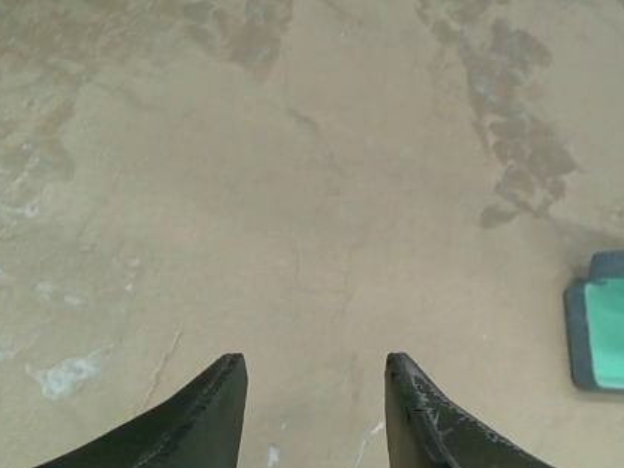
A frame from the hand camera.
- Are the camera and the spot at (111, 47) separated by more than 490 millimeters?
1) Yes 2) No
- 2
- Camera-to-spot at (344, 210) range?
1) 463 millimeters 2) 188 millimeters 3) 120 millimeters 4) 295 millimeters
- 4
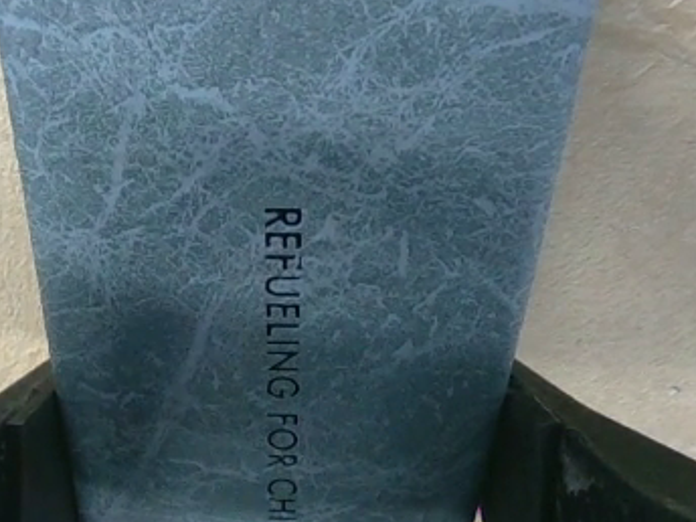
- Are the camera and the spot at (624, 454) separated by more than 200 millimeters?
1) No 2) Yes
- 1
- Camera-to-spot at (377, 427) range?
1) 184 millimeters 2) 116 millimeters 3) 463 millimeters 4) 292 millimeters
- 2
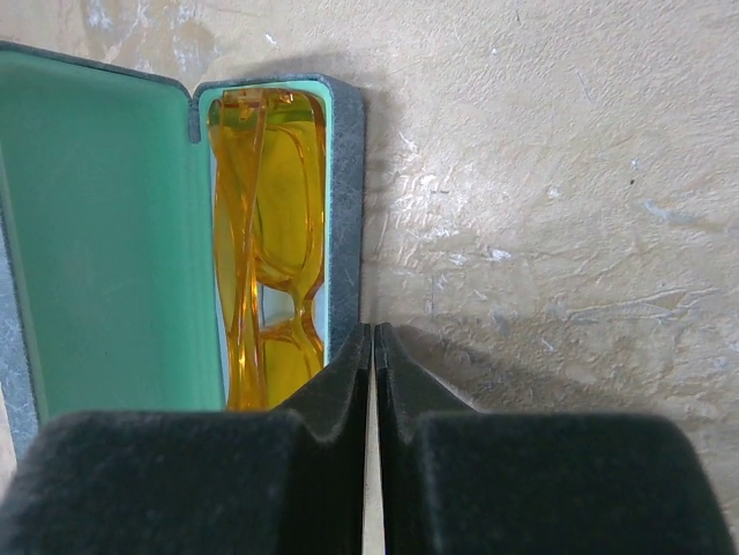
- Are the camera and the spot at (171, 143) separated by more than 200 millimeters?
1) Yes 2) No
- 2
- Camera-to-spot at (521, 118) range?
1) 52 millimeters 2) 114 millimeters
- 2
